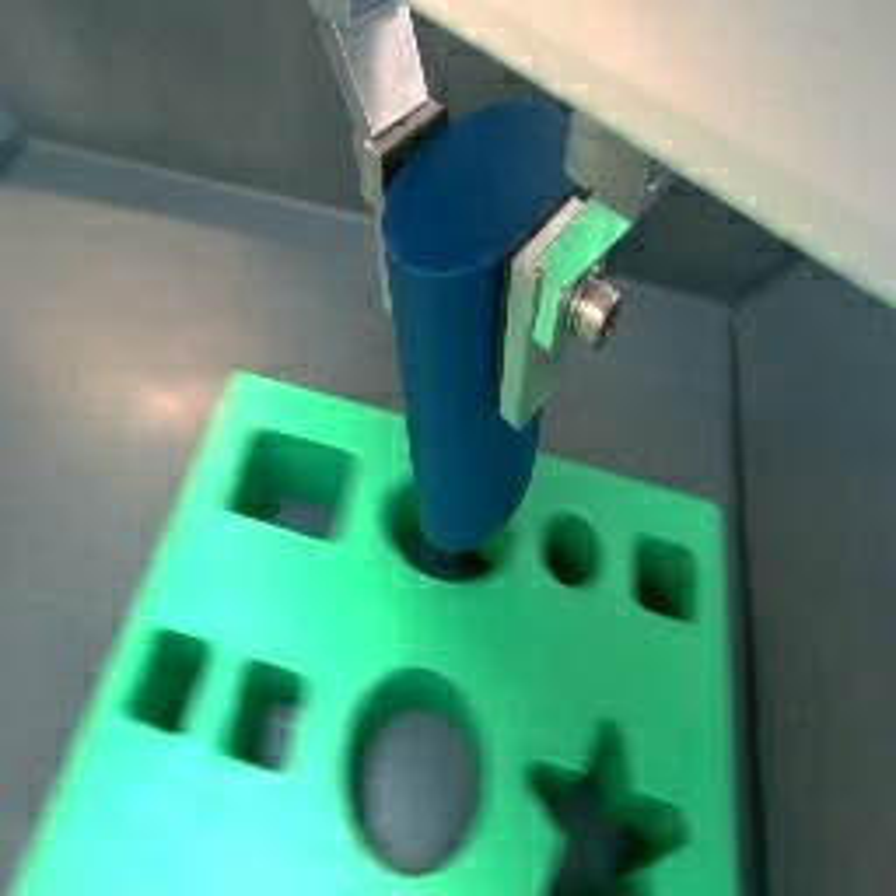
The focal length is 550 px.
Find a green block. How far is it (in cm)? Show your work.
Position in the image: (253, 673)
Edge pixels: (124, 635), (726, 635)
Apparent size = 726 - 124 = 602 px
Real size ≈ 24.1 cm
Depth = focal length × real size / apparent size = 550 × 24.1 / 602 = 22.0 cm
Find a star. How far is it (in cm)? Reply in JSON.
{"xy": [610, 831], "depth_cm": 23.3}
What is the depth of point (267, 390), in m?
0.27
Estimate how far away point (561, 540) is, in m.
0.25
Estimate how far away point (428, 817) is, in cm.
23.4
